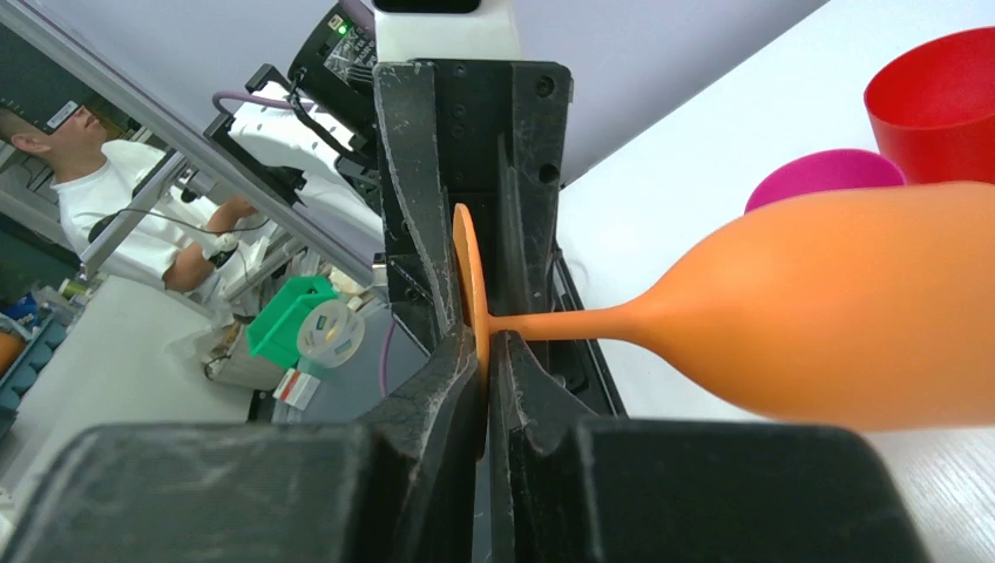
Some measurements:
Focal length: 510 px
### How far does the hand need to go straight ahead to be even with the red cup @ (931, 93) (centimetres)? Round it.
22 centimetres

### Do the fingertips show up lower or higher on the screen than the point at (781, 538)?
Higher

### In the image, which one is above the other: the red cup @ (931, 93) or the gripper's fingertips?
The red cup @ (931, 93)

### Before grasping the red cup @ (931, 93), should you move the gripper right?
Yes

